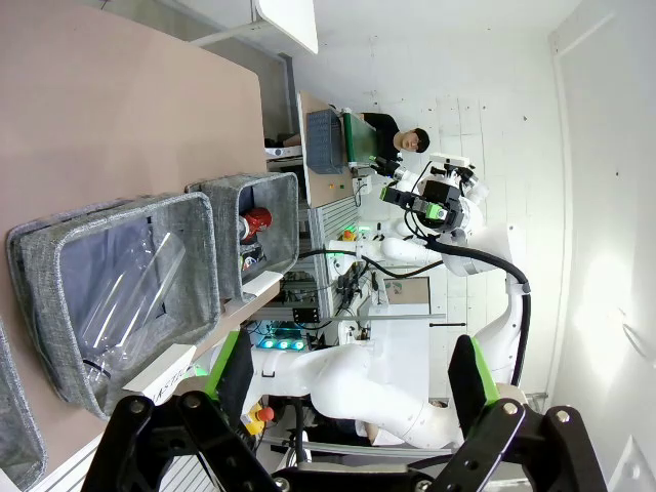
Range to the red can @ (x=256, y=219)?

0.775 m

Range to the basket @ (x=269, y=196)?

0.870 m

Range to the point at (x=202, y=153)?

0.681 m

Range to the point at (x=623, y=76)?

1.604 m

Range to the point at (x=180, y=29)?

1.829 m

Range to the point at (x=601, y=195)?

2.168 m

